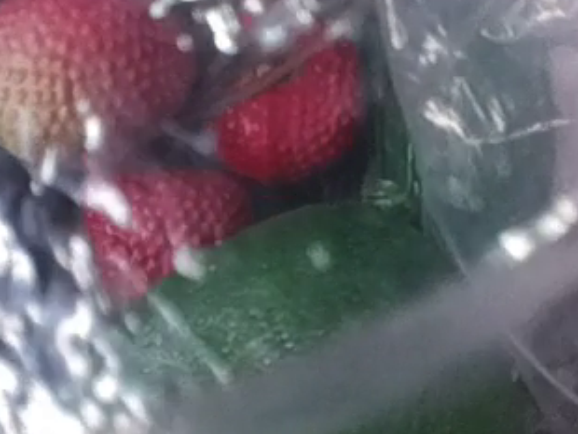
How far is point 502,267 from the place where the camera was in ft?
0.423

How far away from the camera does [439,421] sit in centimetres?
7.6

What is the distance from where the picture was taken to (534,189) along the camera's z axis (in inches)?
5.24

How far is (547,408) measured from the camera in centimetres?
11.6

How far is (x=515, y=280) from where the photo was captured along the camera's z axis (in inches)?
5.01

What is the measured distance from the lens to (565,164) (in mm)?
134
